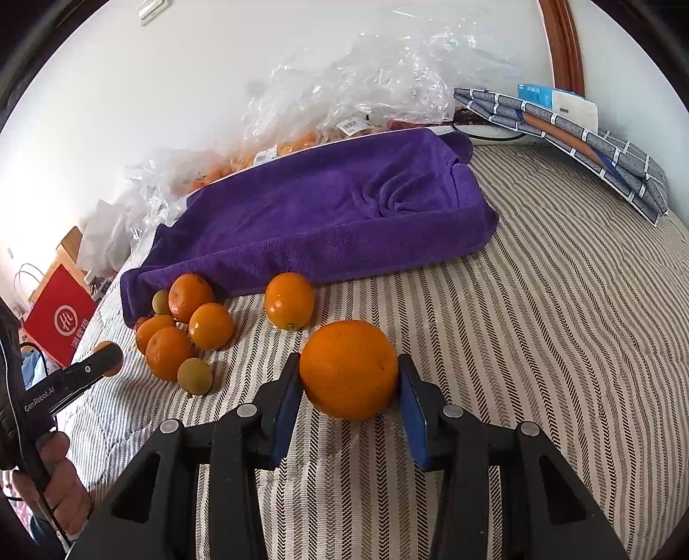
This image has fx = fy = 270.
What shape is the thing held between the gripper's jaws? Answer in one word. Round
Could you figure out which of point (128, 253) and the towel near (327, 216) is farther away? point (128, 253)
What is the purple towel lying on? A striped cloth
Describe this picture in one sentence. A black gripper holds an orange fruit above a striped cloth, with more fruit, a purple towel and clear plastic bags behind it.
In this photo, does point (132, 355) lie less than 46 cm from the point the shot was taken from? Return a boolean. true
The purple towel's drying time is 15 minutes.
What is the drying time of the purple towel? 15 minutes
